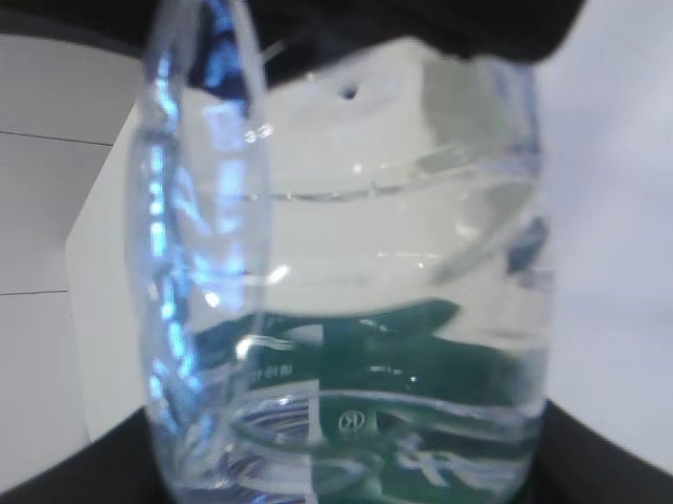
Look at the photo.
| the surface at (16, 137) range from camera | 110.5 cm |
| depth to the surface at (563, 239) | 29.5 cm |
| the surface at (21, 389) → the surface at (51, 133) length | 52.9 cm |
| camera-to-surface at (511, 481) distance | 8.1 cm |
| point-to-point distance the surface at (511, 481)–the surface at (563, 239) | 23.9 cm |
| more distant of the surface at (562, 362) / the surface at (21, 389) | the surface at (21, 389) |
